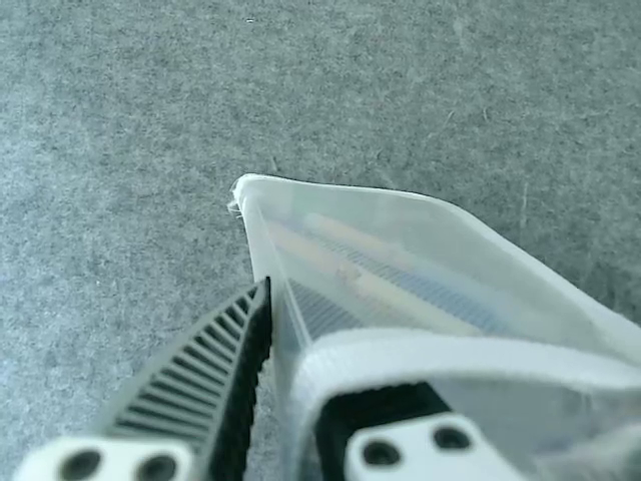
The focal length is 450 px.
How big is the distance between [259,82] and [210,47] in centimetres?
4.7

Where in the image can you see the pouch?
(432, 272)

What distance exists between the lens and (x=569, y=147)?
332mm

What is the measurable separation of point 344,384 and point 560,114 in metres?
0.328

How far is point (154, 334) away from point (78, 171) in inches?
4.83

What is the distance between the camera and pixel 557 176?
324 mm

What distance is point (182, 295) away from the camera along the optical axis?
283 mm

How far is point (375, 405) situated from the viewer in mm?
86

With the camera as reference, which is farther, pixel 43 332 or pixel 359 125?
pixel 359 125

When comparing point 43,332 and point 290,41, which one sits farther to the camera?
point 290,41

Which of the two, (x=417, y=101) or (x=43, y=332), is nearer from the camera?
(x=43, y=332)

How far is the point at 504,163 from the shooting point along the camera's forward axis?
1.064ft

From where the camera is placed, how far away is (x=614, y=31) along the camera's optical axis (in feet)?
1.199

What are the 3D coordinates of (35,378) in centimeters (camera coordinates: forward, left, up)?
(26.6, 16.7, -8.0)

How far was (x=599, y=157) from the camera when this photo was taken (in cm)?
33.1

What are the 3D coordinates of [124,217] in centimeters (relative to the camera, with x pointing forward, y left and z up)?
(29.6, 12.7, 1.6)

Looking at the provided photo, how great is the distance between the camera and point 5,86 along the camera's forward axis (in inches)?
12.54

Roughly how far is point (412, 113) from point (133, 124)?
0.649 feet
